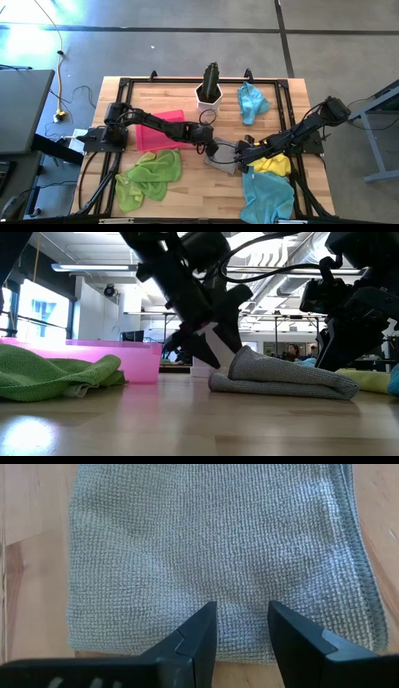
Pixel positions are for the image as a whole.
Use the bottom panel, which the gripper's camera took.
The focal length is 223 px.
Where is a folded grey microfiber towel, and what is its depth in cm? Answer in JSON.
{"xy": [219, 551], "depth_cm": 12.5}
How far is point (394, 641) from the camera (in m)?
0.111
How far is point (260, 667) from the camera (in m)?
0.116
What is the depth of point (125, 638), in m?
0.119
